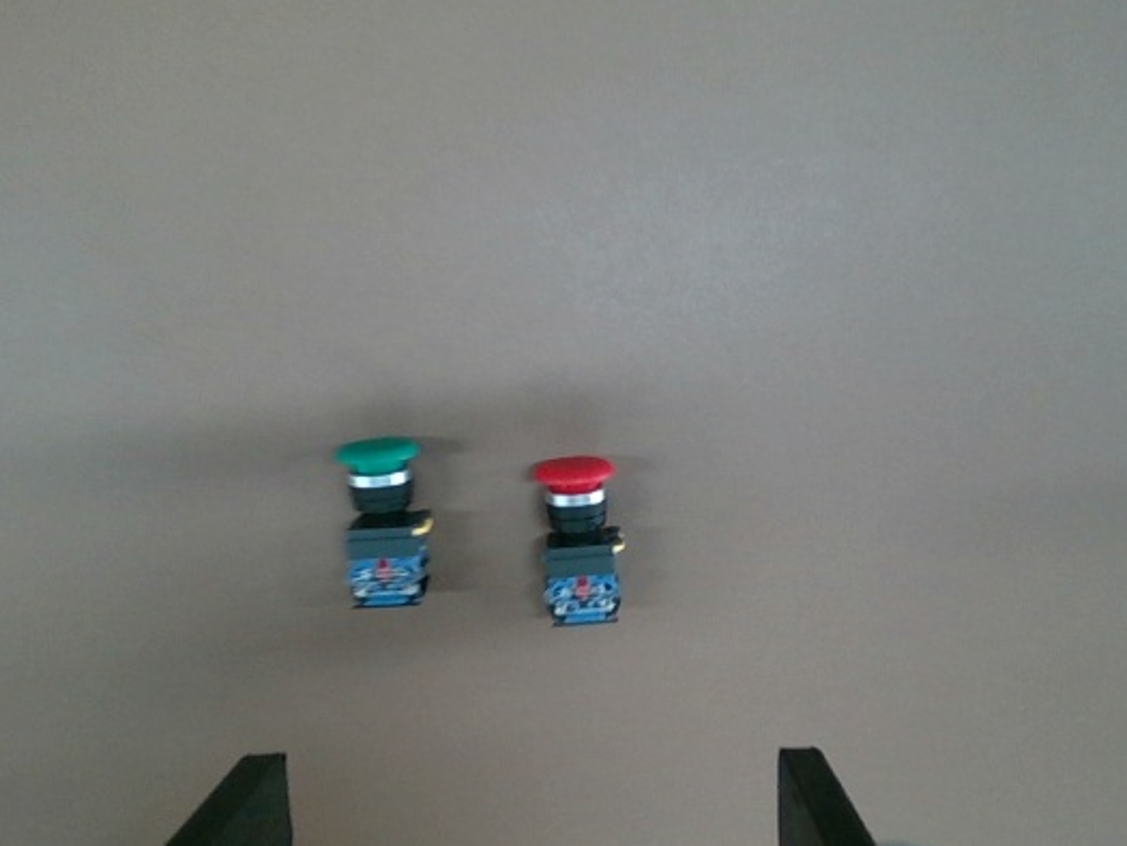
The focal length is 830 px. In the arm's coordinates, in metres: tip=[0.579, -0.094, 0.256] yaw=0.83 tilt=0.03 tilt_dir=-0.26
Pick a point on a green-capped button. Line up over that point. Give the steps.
Green-capped button: at (372, 458)
Where the gripper would land: (553, 516)
Error right in the image ≈ -0.084 m
Error up in the image ≈ 0.030 m
Image right, in the arm's axes = (cos(yaw), sin(yaw)) = (cos(0.83), sin(0.83)) = (0.675, 0.738)
Image up, in the arm's axes = (-sin(yaw), cos(yaw)) = (-0.738, 0.675)
Move = error right × image right + error up × image up = -0.084 × (0.675, 0.738) + 0.030 × (-0.738, 0.675) = (-0.079, -0.042) m
Goal = tip + move = (0.579, -0.094) + (-0.079, -0.042) = (0.500, -0.136) m
Distance to move = √((-0.079)² + (-0.042)²) = 0.089 m
Lined up before the move (within 0.02 m)? 0.089 ≥ 0.02, so no
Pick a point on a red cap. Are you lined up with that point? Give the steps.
Red cap: at (572, 475)
Where the gripper would land: (553, 516)
Error right in the image ≈ 0.009 m
Error up in the image ≈ 0.019 m
Image right, in the arm's axes = (cos(yaw), sin(yaw)) = (cos(0.83), sin(0.83)) = (0.675, 0.738)
Image up, in the arm's axes = (-sin(yaw), cos(yaw)) = (-0.738, 0.675)
Move = error right × image right + error up × image up = 0.009 × (0.675, 0.738) + 0.019 × (-0.738, 0.675) = (-0.008, 0.019) m
Goal = tip + move = (0.579, -0.094) + (-0.008, 0.019) = (0.571, -0.075) m
Distance to move = √((-0.008)² + 0.019²) = 0.021 m
Lined up (within 0.02 m)? 0.021 ≥ 0.02, so no
